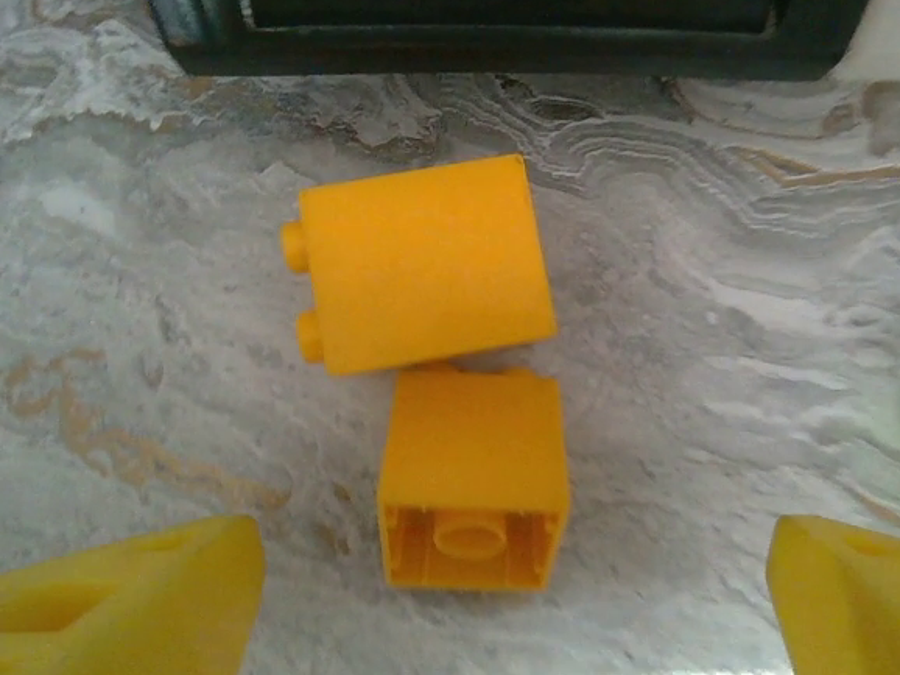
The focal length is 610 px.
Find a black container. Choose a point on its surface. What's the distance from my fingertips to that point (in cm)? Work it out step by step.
Where the fingertips would meet: at (514, 550), depth ≈ 9.3 cm
Black container: at (499, 39), depth ≈ 10.6 cm
Forward = object depth − fingertip depth = 10.6 − 9.3 = 1.3 cm
Right of the fingertips ≈ -0.2 cm
Down from the fingertips ≈ -8.4 cm
Total distance = √(forward² + right² + down²) = √(1.3² + (-0.2)² + (-8.4)²) = 8.5 cm
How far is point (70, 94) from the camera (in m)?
0.131
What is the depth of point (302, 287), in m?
0.131
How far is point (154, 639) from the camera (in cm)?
6.7
